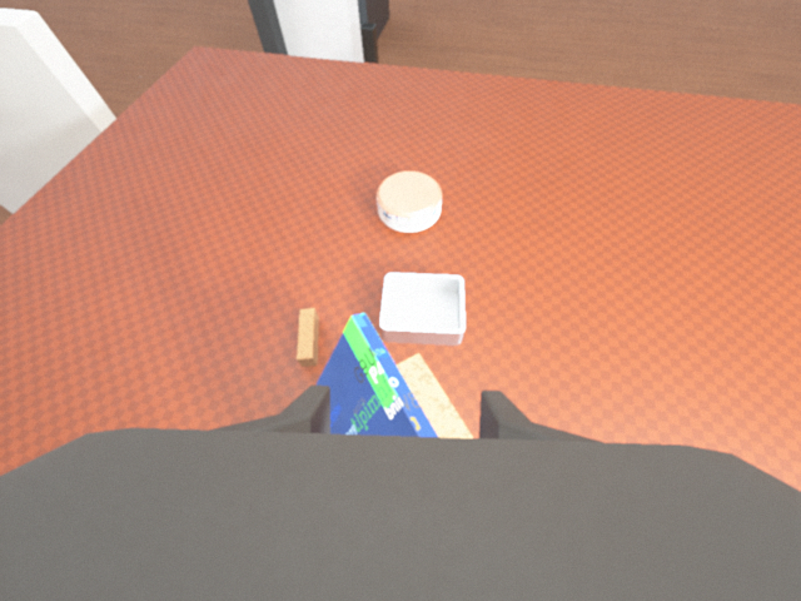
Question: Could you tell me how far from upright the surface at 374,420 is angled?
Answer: Around 31°

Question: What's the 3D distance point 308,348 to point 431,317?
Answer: Around 137mm

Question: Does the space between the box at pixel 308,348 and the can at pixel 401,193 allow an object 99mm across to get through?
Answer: Yes

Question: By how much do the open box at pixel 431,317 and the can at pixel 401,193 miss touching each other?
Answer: Around 85mm

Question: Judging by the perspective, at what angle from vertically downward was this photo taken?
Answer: Around 31°

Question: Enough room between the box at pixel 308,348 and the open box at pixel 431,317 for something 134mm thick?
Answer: No

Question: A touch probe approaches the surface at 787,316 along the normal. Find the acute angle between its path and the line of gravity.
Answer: Around 0°

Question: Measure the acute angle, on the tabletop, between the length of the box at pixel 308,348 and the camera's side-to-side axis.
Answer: Around 85°

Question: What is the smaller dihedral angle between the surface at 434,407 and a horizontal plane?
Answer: Around 0°

